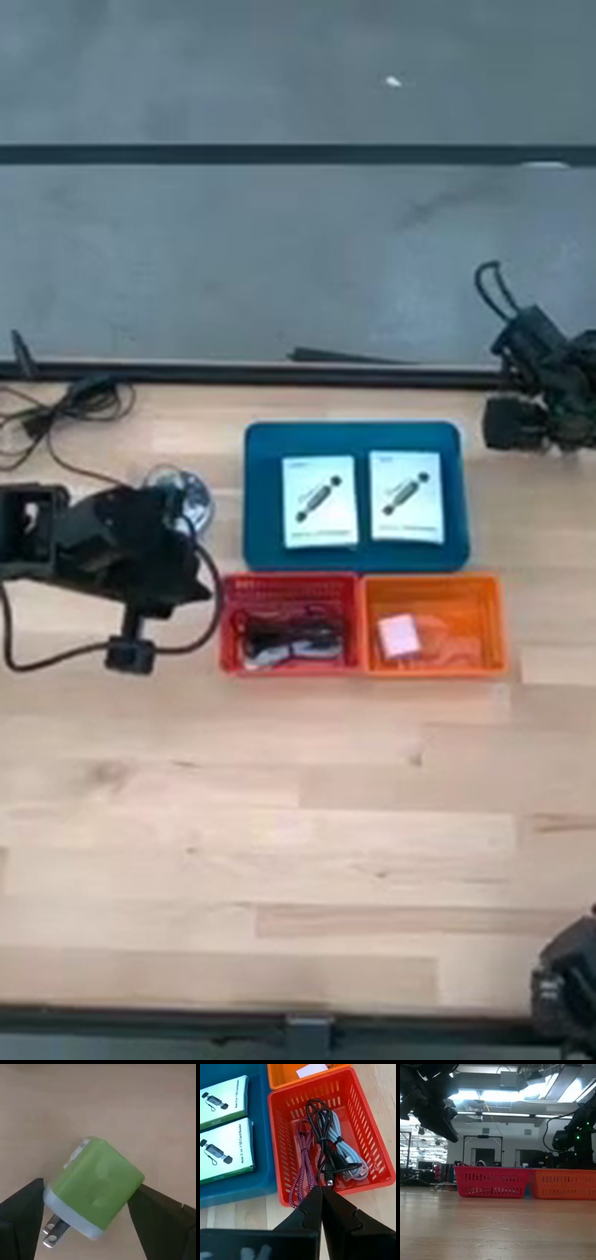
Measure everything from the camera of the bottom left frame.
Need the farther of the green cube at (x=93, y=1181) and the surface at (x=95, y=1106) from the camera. surface at (x=95, y=1106)
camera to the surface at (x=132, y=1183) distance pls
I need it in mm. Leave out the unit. 94
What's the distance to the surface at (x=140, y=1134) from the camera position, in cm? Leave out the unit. 12.2
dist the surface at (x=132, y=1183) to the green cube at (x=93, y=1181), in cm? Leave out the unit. 1.9
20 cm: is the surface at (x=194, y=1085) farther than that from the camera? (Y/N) N
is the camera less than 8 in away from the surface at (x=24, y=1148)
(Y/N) Y
